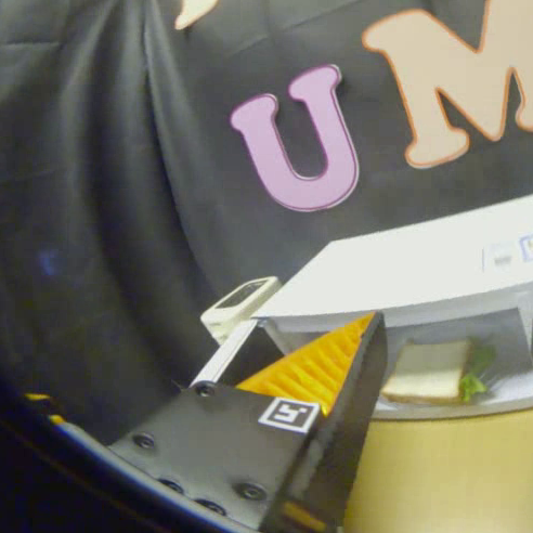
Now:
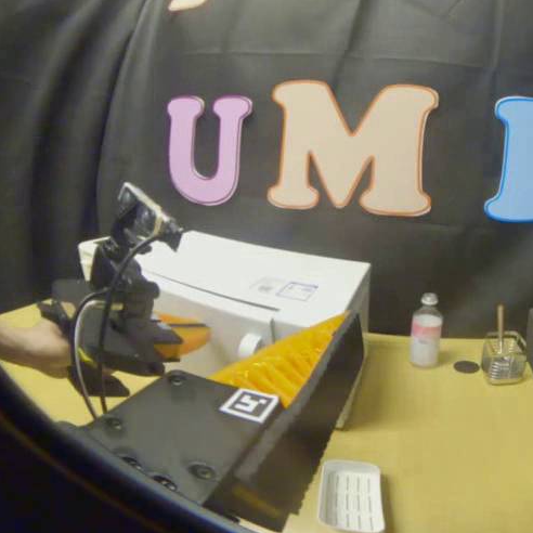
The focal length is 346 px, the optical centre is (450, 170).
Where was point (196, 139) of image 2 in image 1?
[284, 139]
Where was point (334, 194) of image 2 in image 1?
[485, 126]
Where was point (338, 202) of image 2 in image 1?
[493, 133]
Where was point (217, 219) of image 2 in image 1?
[353, 216]
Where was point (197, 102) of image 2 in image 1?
[267, 99]
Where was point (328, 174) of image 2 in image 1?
[470, 106]
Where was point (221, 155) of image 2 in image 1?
[325, 141]
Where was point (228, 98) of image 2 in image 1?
[304, 75]
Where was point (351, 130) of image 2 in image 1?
[475, 47]
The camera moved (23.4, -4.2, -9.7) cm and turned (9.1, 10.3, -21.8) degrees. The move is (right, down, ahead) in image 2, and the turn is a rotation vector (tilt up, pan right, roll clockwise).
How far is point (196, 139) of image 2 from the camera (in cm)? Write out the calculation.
Same point in image 1: (284, 139)
Lens distortion: too large to triangulate
Depth: about 70.2 cm
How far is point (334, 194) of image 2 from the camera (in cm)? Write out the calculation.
Same point in image 1: (485, 126)
Lens distortion: too large to triangulate
Depth: about 74.2 cm
